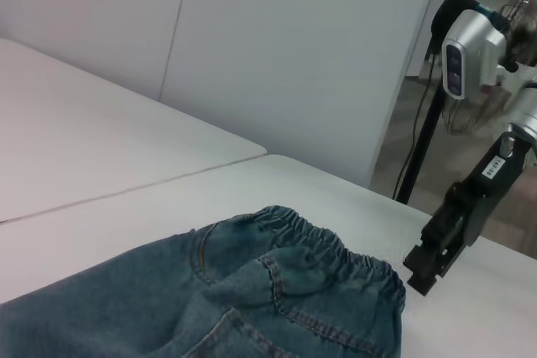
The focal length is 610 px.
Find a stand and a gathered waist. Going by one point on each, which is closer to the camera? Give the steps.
Stand: pixel (424, 140), depth ≈ 172.5 cm
Gathered waist: pixel (327, 262), depth ≈ 47.9 cm
Compare the depths: 47.9 < 172.5
Closer: gathered waist
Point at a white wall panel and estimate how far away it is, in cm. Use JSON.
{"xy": [298, 9], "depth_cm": 92.4}
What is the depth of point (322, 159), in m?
0.93
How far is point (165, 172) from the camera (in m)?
0.69
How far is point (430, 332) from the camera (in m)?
0.51
